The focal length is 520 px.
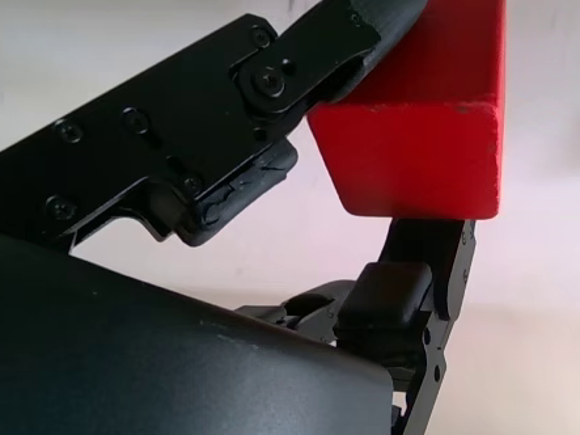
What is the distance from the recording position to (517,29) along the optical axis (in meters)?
0.201

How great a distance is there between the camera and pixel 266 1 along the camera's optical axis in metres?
0.202

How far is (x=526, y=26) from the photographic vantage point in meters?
0.199

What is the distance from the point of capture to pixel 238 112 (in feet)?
0.294

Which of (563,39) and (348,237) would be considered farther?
(348,237)

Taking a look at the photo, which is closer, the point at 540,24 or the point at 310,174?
the point at 540,24

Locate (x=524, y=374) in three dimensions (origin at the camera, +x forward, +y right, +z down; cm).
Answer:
(86.0, 41.5, 27.8)

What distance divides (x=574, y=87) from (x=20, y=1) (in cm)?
24.1

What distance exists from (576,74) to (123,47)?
7.98 inches

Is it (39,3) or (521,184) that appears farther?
(521,184)

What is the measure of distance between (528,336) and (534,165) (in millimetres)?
596

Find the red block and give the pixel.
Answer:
(418, 122)

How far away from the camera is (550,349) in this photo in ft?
2.727

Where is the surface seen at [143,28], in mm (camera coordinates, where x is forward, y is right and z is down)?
(225, -60, -78)

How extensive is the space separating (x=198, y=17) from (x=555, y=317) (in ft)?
2.231

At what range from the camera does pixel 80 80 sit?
0.864ft

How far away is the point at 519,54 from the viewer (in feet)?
0.702

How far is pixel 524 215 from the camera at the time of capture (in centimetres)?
37.1
